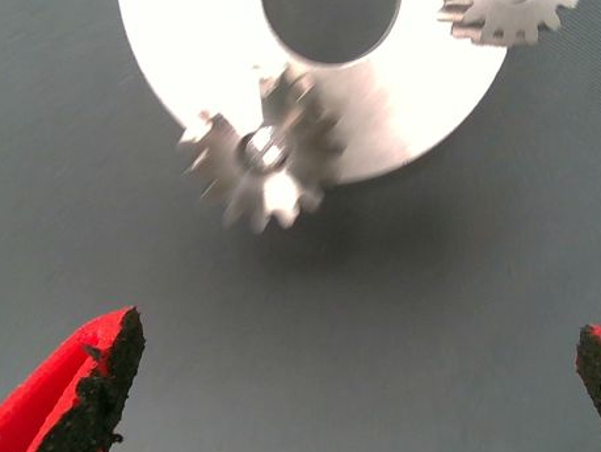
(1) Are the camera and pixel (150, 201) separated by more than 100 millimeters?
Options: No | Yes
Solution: Yes
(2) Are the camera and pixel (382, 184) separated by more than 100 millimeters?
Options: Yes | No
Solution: Yes
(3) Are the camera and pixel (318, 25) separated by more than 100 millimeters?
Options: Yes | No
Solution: Yes
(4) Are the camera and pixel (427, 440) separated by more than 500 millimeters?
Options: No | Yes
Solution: No
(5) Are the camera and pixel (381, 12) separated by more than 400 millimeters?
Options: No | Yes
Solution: No
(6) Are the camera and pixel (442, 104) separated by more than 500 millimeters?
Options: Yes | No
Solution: No
